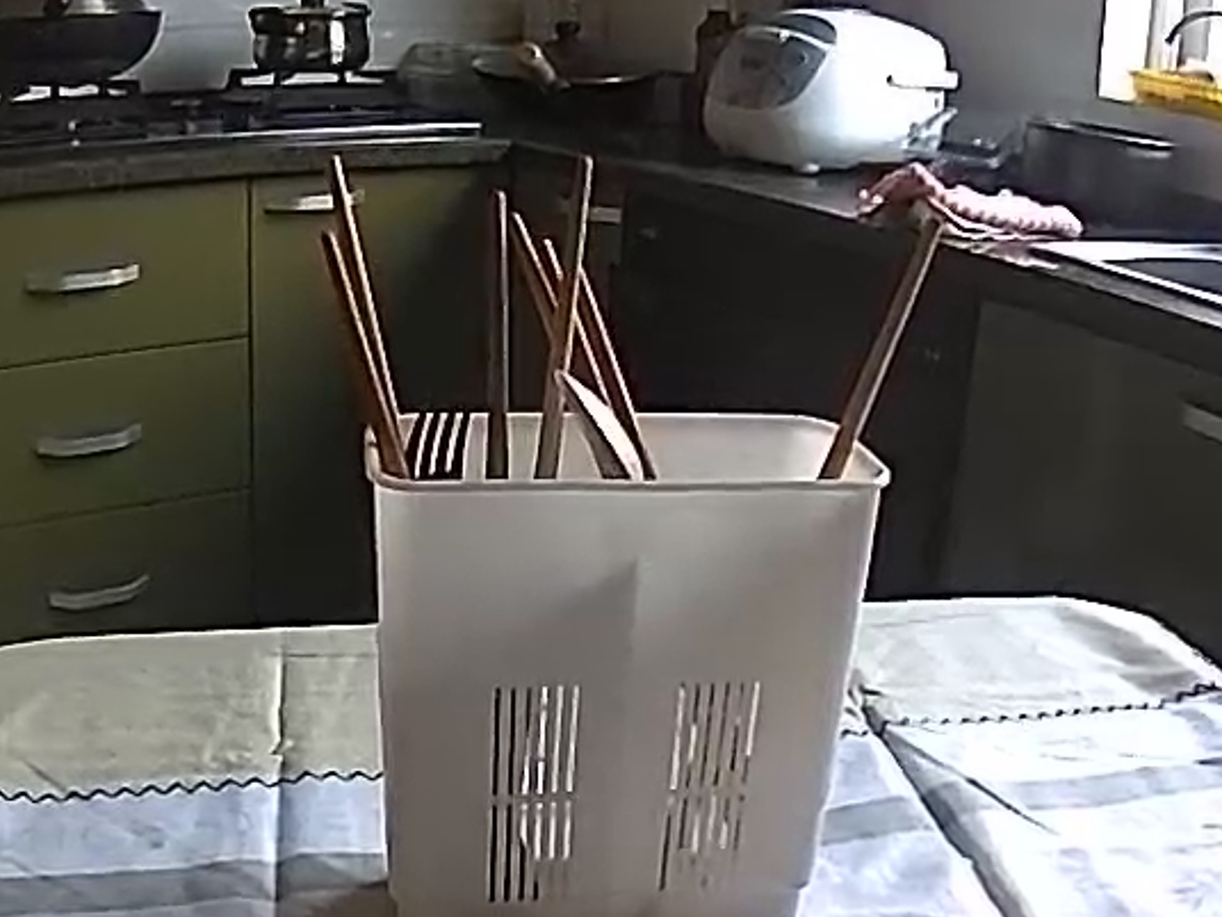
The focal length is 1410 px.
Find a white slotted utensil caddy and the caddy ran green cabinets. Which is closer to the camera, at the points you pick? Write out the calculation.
White slotted utensil caddy: at (632, 683), depth ~ 39.9 cm
Caddy ran green cabinets: at (92, 409), depth ~ 176.4 cm
Compare the depths: 39.9 < 176.4
Closer to the camera: white slotted utensil caddy
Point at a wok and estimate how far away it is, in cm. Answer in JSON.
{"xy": [46, 26], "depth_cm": 164.8}
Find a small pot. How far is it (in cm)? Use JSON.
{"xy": [313, 26], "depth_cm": 193.8}
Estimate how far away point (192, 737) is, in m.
0.546
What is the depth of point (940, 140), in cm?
175.8
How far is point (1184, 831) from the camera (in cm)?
51.4
